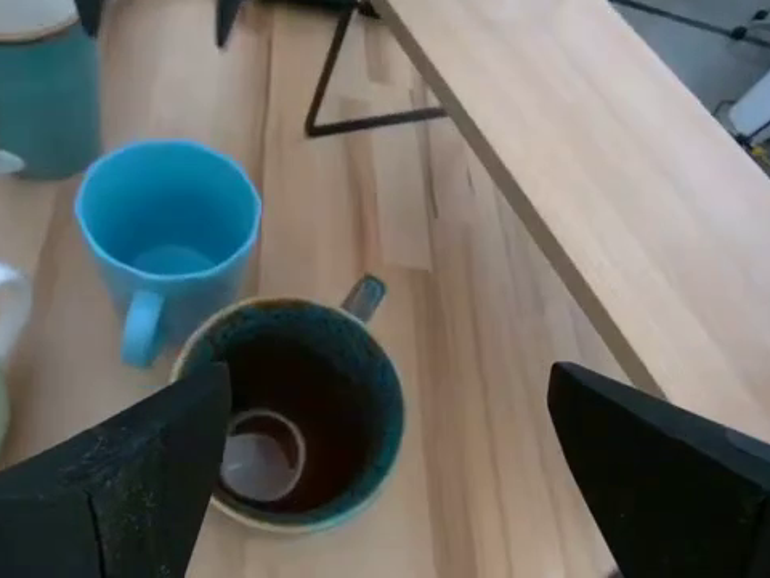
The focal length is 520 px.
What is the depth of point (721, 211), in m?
0.301
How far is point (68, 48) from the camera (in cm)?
27.9
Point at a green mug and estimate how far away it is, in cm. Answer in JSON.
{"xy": [316, 411], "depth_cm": 29.1}
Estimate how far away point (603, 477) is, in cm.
8.8
